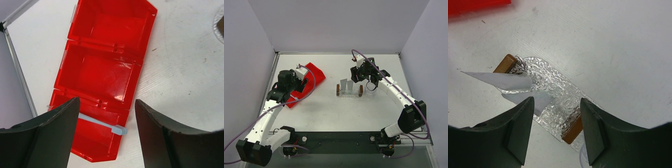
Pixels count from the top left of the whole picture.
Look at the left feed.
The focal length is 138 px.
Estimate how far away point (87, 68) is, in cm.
38.1
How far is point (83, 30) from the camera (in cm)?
34.7
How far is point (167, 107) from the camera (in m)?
0.317
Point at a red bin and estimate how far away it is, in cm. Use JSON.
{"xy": [112, 32], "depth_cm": 36.9}
